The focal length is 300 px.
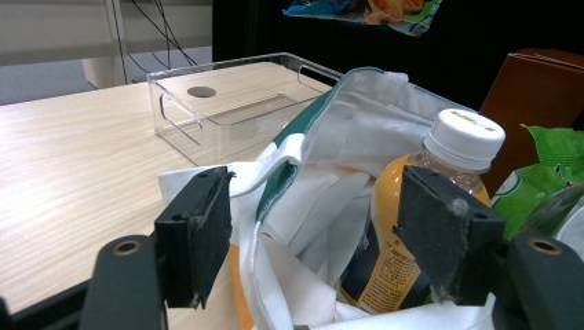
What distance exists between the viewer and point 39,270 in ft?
0.720

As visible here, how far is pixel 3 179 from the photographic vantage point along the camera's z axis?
0.939 feet

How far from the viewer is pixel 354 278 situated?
197 mm

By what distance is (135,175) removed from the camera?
31.9 cm

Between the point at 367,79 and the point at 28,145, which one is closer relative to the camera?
the point at 367,79

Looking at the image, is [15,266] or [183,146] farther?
[183,146]

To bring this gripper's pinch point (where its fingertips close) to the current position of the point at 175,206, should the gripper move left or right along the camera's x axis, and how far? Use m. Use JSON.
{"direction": "left", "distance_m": 0.039}

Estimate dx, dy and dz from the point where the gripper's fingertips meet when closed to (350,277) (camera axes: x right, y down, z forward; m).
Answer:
(0.030, 0.068, 0.088)

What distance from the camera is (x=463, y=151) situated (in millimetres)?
133

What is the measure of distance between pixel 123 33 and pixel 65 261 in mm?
1530

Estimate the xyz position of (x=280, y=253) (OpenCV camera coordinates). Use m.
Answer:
(-0.009, 0.067, 0.226)

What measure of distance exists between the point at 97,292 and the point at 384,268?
15.3 cm

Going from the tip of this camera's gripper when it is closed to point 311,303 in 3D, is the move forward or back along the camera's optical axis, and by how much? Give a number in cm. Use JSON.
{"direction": "forward", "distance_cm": 7.8}

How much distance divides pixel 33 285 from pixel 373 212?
0.240 m

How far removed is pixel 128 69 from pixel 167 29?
28.8 centimetres

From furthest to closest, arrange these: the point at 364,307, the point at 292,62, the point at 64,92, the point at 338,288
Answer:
the point at 64,92
the point at 292,62
the point at 338,288
the point at 364,307

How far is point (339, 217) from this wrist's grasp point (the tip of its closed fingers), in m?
0.193

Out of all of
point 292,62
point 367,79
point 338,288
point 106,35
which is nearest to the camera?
point 338,288

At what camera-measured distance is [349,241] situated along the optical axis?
279 millimetres

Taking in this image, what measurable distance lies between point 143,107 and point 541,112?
0.459m

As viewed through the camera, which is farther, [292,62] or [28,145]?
[292,62]

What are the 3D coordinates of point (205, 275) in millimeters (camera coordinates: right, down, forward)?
(-22, 29, 78)

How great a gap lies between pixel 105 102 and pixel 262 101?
0.242 meters

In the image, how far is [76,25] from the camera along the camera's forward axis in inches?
50.76

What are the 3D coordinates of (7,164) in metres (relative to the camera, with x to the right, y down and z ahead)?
(-0.292, -0.001, 0.304)

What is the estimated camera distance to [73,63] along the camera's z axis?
2.018 metres

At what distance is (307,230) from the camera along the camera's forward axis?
28.0 centimetres
